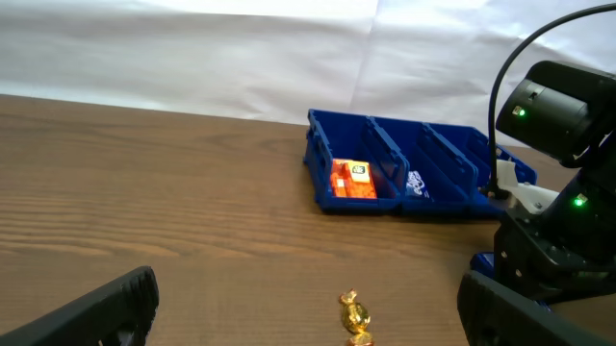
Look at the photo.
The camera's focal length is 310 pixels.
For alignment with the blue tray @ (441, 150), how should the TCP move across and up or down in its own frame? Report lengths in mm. right 180 mm; down 98 mm
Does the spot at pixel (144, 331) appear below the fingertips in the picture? yes
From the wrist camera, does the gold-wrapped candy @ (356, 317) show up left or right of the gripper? right
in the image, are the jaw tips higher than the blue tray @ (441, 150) no
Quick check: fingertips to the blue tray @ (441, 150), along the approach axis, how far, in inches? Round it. 14 in
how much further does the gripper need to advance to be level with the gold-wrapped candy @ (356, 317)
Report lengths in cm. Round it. 12 cm
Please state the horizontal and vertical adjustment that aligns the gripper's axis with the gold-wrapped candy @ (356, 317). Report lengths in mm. right 40 mm; down 157 mm
